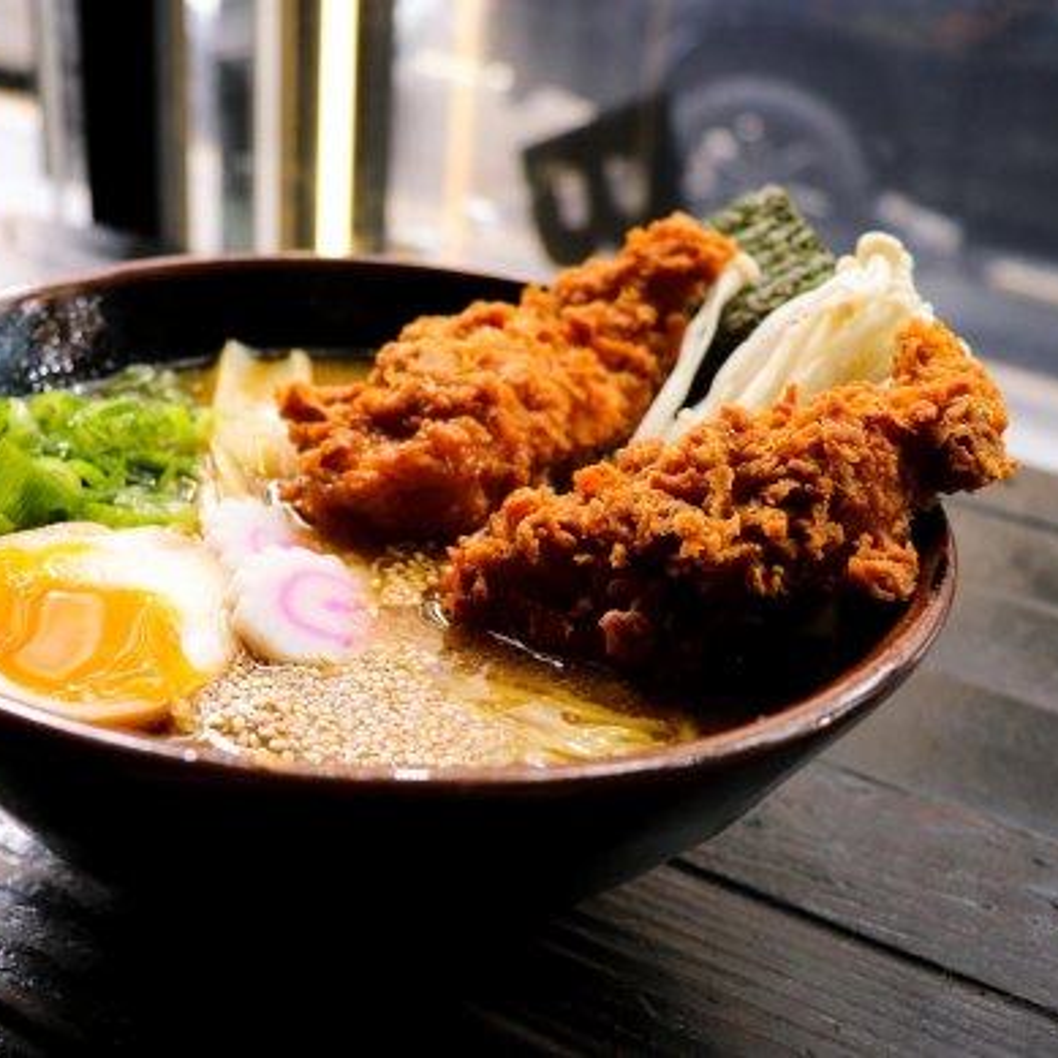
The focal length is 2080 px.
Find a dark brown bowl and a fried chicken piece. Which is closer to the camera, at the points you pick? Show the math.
Dark brown bowl: at (205, 790), depth ≈ 29.8 cm
Fried chicken piece: at (735, 518), depth ≈ 36.0 cm
Depths: 29.8 < 36.0
Answer: dark brown bowl
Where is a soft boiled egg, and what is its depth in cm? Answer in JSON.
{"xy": [80, 618], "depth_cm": 37.4}
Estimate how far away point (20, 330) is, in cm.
45.0
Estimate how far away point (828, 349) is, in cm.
41.6
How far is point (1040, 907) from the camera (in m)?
0.383
